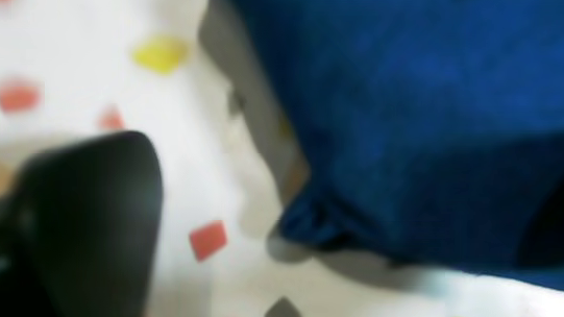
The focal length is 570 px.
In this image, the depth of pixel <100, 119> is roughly 13.6 cm.
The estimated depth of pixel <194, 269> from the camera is 13.3 cm.
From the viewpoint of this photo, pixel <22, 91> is 13.6 cm away.
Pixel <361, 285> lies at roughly 13.5 cm from the camera.
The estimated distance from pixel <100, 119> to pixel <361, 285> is 7.0 cm.
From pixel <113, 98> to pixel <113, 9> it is 2.1 cm.
